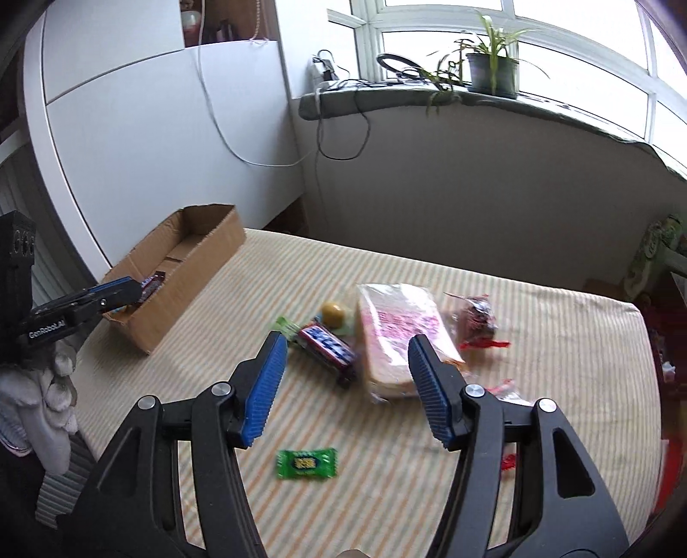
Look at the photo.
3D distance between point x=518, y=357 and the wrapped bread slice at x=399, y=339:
13 centimeters.
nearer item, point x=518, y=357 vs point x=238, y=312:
Point x=518, y=357.
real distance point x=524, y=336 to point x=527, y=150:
48 centimeters.
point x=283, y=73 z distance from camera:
59 centimeters.
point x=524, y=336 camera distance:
23 centimeters.
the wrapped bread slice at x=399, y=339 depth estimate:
21 centimeters.
